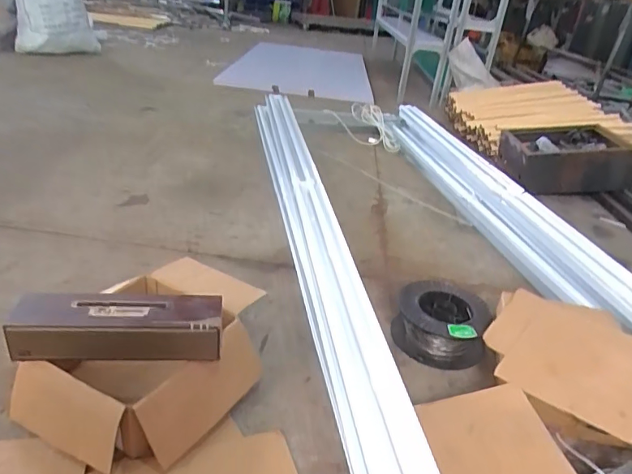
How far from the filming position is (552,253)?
163.8 cm

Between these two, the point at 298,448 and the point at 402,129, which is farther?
the point at 402,129

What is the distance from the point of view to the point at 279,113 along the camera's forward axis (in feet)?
8.927

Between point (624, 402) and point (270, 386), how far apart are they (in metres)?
0.715

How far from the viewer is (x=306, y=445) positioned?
0.972m

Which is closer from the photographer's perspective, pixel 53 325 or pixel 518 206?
pixel 53 325

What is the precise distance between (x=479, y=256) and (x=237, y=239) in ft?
2.851

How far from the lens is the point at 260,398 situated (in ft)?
3.381

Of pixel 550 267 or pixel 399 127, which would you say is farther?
pixel 399 127

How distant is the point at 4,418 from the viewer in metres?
0.968

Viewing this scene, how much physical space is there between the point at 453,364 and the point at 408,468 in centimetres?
52.7

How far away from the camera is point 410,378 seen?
1138mm

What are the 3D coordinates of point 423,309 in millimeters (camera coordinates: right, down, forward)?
(274, 186, 1240)

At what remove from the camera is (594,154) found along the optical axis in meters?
2.368

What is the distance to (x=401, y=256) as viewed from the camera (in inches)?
64.88

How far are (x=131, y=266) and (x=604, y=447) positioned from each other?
1307 millimetres

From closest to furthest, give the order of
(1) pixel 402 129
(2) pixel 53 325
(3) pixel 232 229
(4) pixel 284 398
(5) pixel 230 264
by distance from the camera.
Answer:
(2) pixel 53 325 < (4) pixel 284 398 < (5) pixel 230 264 < (3) pixel 232 229 < (1) pixel 402 129

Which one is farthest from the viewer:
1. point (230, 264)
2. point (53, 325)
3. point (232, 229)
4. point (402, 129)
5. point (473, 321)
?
point (402, 129)

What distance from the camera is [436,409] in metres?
0.945

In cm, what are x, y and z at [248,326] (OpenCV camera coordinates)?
(-17.1, 22.8, 122.7)

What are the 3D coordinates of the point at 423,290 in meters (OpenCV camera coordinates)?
(0.287, 0.144, 1.290)

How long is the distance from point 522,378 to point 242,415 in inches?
23.14

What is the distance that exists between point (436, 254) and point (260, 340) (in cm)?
79.1
